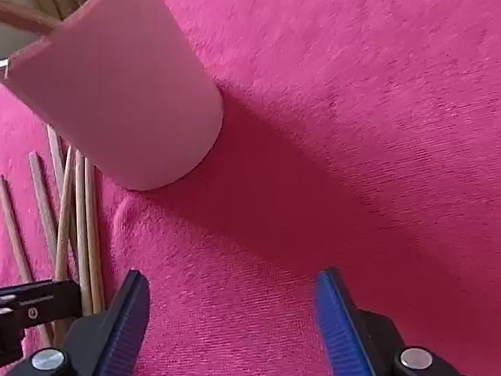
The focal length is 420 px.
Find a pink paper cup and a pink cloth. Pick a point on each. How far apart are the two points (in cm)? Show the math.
Pink paper cup: pixel (120, 84), depth ≈ 16.6 cm
Pink cloth: pixel (464, 112), depth ≈ 18.0 cm
Offset across the image ≈ 15.6 cm
Depth offset = 18.0 - 16.6 = 1.4 cm
Straight-line distance = √(offset across the image² + depth offset²) = √(15.6² + 1.4²) = 15.7 cm
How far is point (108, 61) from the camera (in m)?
0.156
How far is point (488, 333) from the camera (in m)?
0.134
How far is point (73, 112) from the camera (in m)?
0.167
